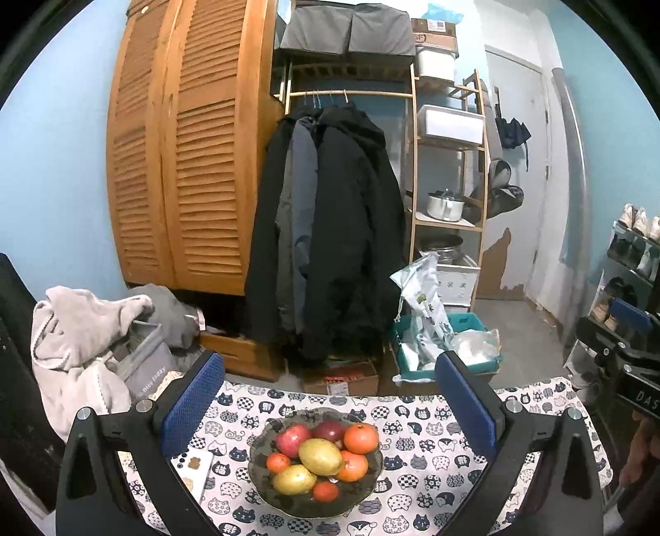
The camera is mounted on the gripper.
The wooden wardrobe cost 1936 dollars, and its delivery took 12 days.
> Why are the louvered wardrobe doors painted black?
They aren't black; they're orange-brown wood.
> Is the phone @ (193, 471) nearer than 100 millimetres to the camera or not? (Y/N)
N
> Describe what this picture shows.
A bowl of mixed fruit sits on a cat-patterned cloth between dark gripper jaws, with a wooden wardrobe, hanging dark coats and storage shelves behind it.
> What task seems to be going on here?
Possibly picking up or placing fruit with a gripper.
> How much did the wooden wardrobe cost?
1936 dollars
